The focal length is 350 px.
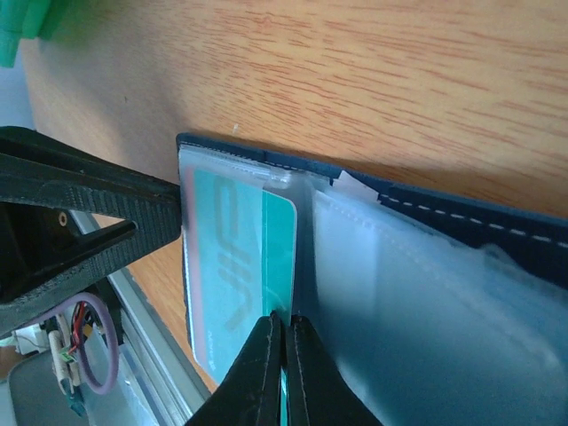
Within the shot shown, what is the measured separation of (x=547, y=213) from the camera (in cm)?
5.4

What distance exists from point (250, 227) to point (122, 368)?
11.05 inches

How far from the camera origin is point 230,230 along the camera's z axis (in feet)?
0.36

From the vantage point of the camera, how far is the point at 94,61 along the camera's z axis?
213 mm

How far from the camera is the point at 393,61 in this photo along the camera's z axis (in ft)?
0.22

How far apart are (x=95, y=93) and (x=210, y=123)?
0.478 feet

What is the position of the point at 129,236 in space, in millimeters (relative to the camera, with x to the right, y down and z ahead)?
(-55, 9, 125)

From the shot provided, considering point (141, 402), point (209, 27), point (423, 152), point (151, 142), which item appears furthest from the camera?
point (141, 402)

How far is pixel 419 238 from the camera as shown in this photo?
0.07 meters

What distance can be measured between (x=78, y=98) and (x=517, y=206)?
29.4 centimetres

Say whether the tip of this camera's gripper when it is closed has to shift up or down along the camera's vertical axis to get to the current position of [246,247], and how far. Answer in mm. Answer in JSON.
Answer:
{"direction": "up", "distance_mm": 23}

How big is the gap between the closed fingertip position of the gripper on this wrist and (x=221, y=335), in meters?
0.04

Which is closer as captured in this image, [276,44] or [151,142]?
[276,44]

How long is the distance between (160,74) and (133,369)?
9.80 inches

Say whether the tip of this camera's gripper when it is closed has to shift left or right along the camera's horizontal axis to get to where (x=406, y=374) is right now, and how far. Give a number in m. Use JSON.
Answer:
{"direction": "right", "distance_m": 0.026}

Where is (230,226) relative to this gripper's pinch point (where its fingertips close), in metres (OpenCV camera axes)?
(-0.017, -0.029, 0.014)

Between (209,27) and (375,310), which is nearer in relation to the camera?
(375,310)

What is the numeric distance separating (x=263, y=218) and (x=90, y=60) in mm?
196

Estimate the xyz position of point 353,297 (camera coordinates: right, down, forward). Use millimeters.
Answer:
(16, 20, 79)

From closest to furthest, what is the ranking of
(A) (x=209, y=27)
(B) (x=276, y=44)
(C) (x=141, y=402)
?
1. (B) (x=276, y=44)
2. (A) (x=209, y=27)
3. (C) (x=141, y=402)

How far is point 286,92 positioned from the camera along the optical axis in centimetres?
9.2

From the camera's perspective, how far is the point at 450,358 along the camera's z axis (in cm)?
6.5

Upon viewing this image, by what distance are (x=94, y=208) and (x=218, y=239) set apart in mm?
43

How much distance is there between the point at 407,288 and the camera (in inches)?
2.68

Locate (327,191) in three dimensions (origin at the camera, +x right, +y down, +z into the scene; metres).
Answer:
(0.011, -0.004, 0.081)

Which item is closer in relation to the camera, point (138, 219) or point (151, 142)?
point (138, 219)

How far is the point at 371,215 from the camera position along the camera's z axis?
0.236ft
